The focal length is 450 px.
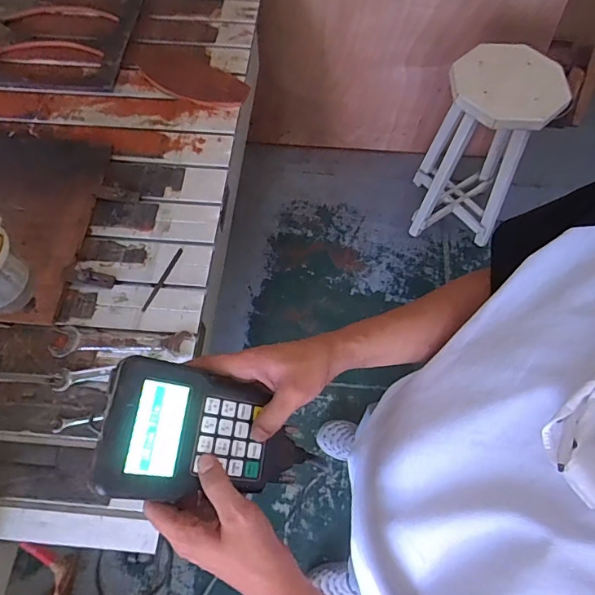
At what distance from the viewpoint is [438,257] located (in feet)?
5.85

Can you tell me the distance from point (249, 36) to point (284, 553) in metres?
1.25

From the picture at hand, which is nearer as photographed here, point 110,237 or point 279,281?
point 110,237

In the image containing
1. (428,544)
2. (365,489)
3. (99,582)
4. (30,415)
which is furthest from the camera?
(99,582)

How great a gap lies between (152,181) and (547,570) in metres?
0.96

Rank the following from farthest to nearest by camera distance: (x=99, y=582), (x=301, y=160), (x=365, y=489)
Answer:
(x=301, y=160), (x=99, y=582), (x=365, y=489)

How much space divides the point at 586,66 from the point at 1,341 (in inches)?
94.70

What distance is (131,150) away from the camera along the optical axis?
1028 mm

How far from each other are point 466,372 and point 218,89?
3.204ft

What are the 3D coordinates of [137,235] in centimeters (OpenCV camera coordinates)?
(-33.0, -12.7, 93.6)

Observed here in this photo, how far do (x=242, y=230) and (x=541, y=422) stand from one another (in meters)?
1.60

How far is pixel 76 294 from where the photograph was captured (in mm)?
869

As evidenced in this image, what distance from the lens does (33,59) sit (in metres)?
1.16

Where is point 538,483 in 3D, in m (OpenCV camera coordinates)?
(0.141, 0.109, 0.267)

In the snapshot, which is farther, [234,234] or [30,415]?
[234,234]

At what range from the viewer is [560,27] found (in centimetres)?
174.4

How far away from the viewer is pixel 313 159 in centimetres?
196.6

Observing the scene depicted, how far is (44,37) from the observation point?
1.19 m

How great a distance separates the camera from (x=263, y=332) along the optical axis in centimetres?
162.7

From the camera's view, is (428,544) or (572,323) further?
(428,544)

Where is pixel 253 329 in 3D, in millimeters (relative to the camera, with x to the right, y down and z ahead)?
(-160, 116, 1639)

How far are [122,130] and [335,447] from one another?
1072 millimetres

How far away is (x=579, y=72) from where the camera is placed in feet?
6.56
